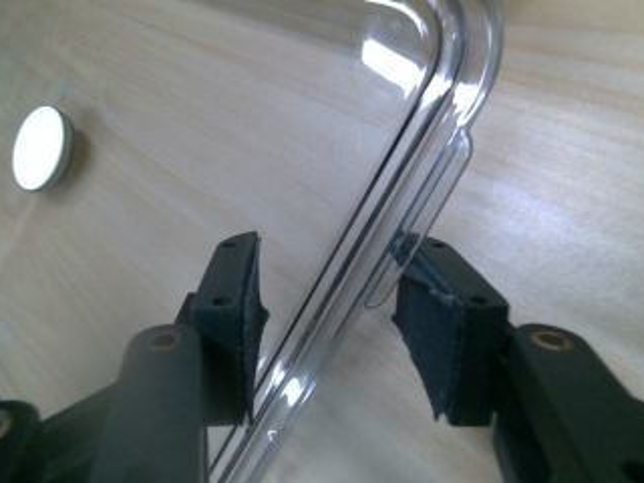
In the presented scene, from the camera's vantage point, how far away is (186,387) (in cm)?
5.7

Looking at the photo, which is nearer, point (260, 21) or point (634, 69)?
point (634, 69)

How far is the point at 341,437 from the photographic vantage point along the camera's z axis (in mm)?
111

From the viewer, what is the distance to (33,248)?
0.176 metres

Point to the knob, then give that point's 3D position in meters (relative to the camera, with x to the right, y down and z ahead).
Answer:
[43,147], at (-0.118, -0.040, 0.175)

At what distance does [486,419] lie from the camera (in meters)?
0.075

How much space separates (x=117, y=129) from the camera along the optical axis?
6.64 inches

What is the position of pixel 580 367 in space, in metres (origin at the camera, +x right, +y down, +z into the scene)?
(0.036, 0.017, 0.063)

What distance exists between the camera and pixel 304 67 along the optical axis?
137 mm

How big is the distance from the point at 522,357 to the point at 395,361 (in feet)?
0.153

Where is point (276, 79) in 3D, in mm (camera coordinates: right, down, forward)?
(-15, -53, 141)

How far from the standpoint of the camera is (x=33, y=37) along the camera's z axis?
0.210m

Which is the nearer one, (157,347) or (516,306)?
(157,347)

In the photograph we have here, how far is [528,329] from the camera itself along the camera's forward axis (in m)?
0.072

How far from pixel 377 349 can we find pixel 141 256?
8.9 cm

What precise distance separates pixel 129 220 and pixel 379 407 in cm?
10.8

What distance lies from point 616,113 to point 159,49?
15.3cm

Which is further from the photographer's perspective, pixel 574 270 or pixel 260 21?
pixel 260 21
